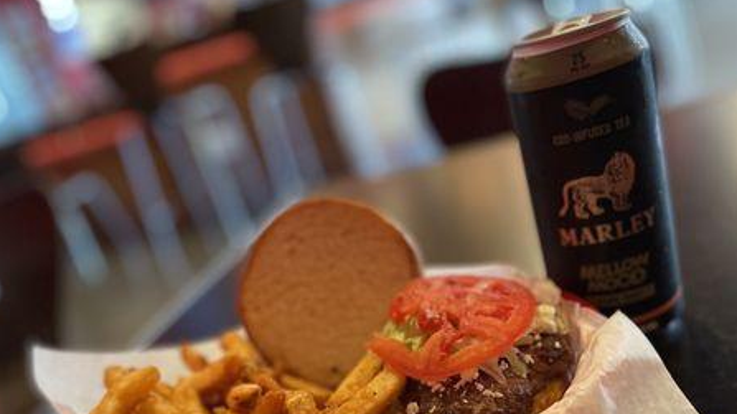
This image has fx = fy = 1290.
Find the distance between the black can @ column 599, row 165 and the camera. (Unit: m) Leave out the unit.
0.585
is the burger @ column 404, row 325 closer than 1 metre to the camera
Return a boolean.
true
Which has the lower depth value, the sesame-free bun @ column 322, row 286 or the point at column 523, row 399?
point at column 523, row 399
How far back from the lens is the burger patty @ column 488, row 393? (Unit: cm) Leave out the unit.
55.7
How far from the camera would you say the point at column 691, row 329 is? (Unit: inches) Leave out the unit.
25.4
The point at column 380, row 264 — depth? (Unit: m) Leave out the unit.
0.684
